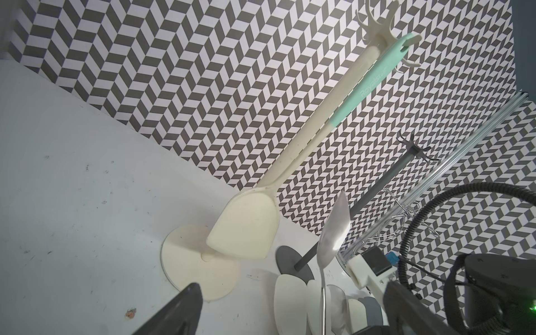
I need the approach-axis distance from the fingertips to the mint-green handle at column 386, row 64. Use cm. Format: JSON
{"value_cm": 17.6}

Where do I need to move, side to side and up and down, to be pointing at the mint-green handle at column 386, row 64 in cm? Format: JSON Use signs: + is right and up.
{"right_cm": 11.2, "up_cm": 10.1}

